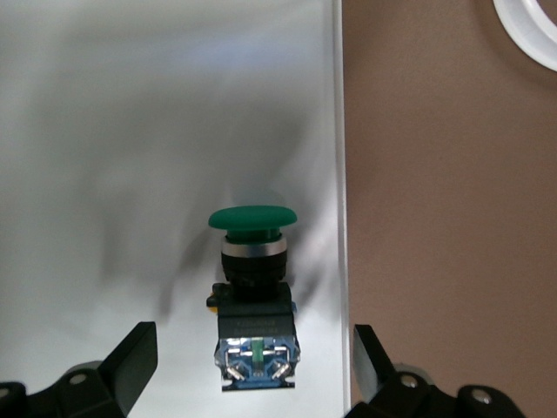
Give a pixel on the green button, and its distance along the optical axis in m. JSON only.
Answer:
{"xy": [252, 288], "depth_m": 0.148}

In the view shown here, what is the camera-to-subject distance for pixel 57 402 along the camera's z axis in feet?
0.32

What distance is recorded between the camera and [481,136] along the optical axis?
0.25m

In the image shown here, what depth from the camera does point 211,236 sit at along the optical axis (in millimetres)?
173

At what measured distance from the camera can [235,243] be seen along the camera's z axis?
14.9 cm

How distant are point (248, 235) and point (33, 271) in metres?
0.12

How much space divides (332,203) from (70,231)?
134mm

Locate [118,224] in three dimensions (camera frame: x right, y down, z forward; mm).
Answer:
(-82, 7, 171)

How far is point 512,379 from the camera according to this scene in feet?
0.86

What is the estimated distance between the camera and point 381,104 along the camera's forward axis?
243 mm

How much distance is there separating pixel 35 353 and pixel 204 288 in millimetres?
94

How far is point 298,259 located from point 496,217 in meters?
0.17

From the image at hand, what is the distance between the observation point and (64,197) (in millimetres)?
169

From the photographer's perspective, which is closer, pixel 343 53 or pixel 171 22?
pixel 171 22

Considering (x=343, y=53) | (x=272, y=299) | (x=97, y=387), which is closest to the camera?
(x=97, y=387)

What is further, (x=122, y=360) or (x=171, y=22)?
(x=171, y=22)

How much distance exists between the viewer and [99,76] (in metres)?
0.17

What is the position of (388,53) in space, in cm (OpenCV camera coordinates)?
(7.8, -11.3, 24.1)
